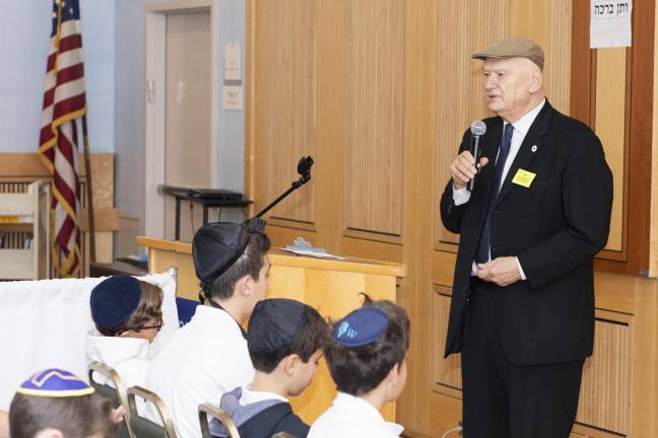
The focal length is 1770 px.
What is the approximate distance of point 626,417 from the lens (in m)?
6.75

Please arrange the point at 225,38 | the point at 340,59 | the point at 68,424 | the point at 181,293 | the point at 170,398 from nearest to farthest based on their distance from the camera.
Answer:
the point at 68,424 < the point at 170,398 < the point at 181,293 < the point at 340,59 < the point at 225,38

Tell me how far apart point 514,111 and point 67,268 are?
792 centimetres

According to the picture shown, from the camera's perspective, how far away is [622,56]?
21.7 ft

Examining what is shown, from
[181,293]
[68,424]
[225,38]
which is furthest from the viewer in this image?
[225,38]

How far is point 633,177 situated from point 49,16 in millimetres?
8096

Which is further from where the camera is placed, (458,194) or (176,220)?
(176,220)

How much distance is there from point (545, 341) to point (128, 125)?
849 cm

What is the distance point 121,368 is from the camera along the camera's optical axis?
511 cm

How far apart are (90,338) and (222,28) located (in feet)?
20.4

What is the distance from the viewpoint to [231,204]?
34.8 ft

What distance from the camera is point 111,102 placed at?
14338mm

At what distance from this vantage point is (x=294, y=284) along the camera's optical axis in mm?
6126

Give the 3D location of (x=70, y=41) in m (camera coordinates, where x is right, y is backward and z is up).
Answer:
(-1.95, -13.39, 1.35)

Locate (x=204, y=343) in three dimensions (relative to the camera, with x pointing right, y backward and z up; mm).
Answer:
(-322, -4592, -322)

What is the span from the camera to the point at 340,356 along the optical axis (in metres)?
3.71

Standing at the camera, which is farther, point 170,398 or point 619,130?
point 619,130

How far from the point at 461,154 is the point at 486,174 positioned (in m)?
0.29

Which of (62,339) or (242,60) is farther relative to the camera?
(242,60)

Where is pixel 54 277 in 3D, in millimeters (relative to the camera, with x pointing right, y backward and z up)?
(-2095, -13527, -445)

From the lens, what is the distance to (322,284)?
6.11m

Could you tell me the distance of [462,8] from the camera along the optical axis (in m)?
8.04

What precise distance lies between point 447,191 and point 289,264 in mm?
613
